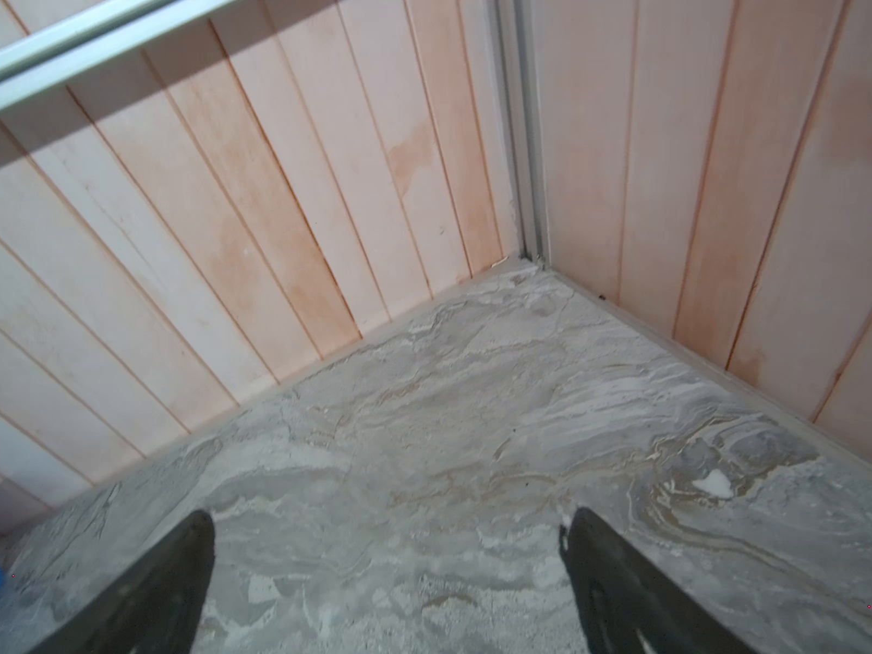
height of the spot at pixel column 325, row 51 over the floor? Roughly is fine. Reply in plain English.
It's 29 cm up.
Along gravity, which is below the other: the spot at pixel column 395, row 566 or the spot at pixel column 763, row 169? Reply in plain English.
The spot at pixel column 395, row 566 is lower.
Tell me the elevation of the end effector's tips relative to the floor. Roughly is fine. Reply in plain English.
I'd estimate 22 cm.
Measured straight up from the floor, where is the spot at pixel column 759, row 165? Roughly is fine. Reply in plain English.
It's 14 cm up.
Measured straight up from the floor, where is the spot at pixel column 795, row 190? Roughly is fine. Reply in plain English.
Its height is 13 cm.
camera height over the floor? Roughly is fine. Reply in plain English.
The camera is at 31 cm.
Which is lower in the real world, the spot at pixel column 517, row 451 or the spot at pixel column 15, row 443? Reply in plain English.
It's the spot at pixel column 517, row 451.
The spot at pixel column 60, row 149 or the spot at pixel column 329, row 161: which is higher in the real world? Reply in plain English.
It's the spot at pixel column 60, row 149.
